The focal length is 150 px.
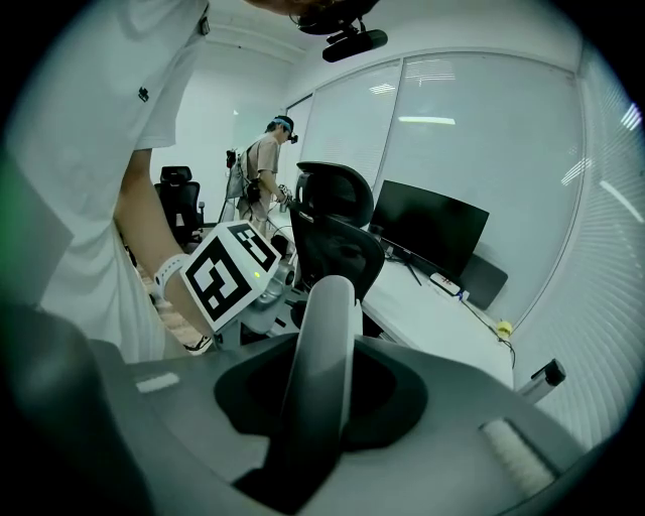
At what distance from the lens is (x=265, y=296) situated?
13.1 cm

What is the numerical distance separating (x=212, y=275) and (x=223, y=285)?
0.013 metres

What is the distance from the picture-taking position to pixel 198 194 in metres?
1.367

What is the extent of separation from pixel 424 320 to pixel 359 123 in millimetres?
1553

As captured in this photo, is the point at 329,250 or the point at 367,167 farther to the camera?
the point at 367,167

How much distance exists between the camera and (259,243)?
0.490ft

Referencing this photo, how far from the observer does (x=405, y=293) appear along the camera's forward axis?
626 mm

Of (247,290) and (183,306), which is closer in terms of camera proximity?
(247,290)

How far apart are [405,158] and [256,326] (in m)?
1.234

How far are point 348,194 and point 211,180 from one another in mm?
2794

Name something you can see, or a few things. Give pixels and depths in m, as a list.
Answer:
- white desk (434, 321): 0.486 m
- monitor (427, 228): 0.715 m
- black office chair (334, 236): 0.445 m

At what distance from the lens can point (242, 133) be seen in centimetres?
195.8

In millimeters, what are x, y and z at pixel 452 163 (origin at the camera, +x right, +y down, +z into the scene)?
(763, -557, 648)

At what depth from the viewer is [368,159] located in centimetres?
109.0

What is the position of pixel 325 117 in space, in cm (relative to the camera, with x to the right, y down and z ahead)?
(3.3, -161.3, 137.5)

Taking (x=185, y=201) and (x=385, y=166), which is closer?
(x=385, y=166)

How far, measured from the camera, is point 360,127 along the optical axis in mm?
1076

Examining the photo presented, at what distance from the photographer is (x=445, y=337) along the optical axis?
1.385ft
